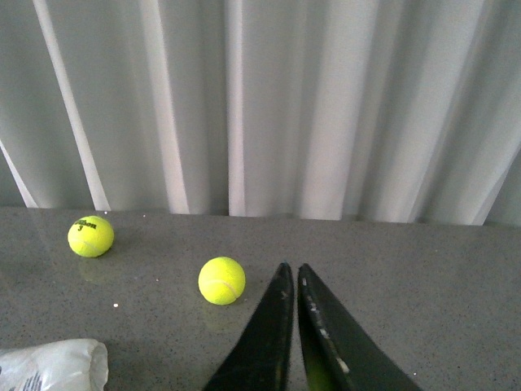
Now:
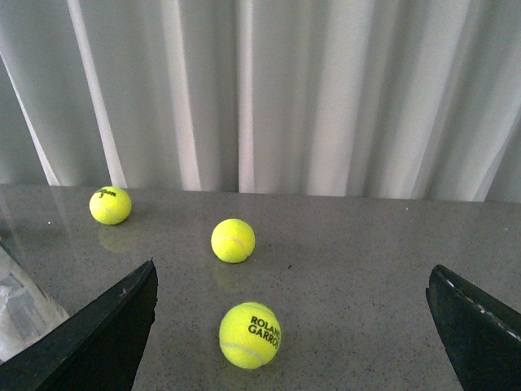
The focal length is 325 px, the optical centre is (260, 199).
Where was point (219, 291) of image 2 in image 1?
[206, 339]
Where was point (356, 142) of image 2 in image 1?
[352, 166]
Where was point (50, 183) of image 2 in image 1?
[28, 205]
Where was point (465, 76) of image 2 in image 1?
[467, 99]
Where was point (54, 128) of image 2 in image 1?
[29, 149]
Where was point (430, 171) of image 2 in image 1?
[428, 194]
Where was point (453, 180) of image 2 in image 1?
[451, 202]
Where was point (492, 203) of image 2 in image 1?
[491, 227]
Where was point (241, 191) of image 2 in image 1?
[231, 213]
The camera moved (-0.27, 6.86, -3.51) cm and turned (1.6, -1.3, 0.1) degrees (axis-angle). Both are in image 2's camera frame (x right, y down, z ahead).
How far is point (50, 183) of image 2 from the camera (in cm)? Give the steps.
In image 1: (28, 205)
Lens distortion: small
With the camera's turn undone = (28, 205) rotated by (-1.6, 1.3, -0.1) degrees = (39, 214)
Shift in y = 214 - 183 = 31 px
Pixels from centre = 214 - 199 = 15 px
Depth = (focal length * move down - pixels from centre * move ahead) / shift = (325 * 6.86 - 15 * (-3.51)) / 31 = (2229.5 - (-52.65)) / 31 = 2282.15 / 31 = 73.6 cm
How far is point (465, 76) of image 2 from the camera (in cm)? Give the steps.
In image 1: (467, 99)
Lens distortion: small
With the camera's turn undone = (467, 99) rotated by (-1.6, 1.3, -0.1) degrees = (476, 107)
Shift in y = 107 - 76 = 31 px
Pixels from centre = 107 - 199 = -92 px
Depth = (focal length * move down - pixels from centre * move ahead) / shift = (325 * 6.86 - (-92) * (-3.51)) / 31 = (2229.5 - 322.92) / 31 = 1906.58 / 31 = 61.5 cm
